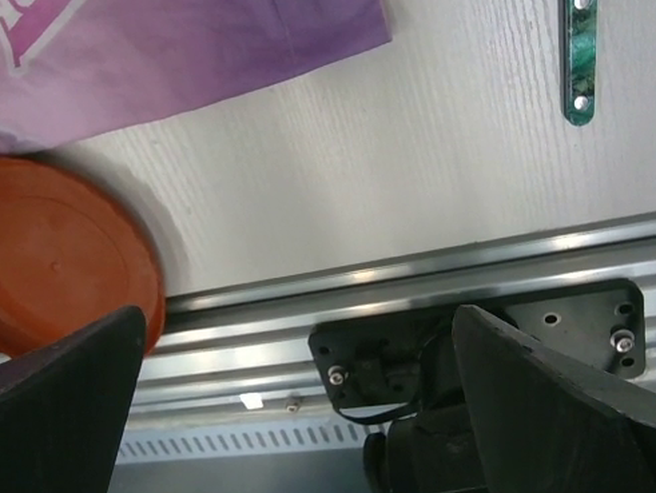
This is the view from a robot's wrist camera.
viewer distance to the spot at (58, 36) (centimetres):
26.8
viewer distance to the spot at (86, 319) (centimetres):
37.3
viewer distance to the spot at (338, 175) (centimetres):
29.3
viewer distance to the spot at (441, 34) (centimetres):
24.9
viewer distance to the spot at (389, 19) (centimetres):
24.7
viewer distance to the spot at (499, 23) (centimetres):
24.4
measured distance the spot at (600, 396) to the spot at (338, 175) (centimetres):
22.1
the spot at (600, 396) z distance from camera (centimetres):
8.5
